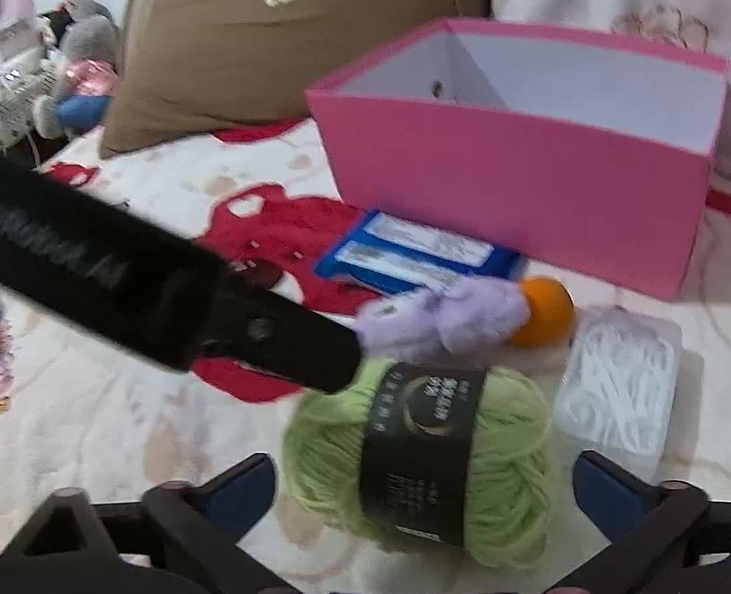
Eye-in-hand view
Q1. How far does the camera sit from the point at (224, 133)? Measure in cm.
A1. 63.9

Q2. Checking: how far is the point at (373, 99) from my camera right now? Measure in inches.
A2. 12.4

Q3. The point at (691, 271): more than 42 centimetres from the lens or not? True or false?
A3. false

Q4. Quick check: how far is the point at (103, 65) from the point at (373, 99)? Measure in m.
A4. 1.184

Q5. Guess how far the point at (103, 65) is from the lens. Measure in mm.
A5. 1099

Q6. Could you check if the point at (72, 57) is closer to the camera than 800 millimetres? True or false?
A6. false

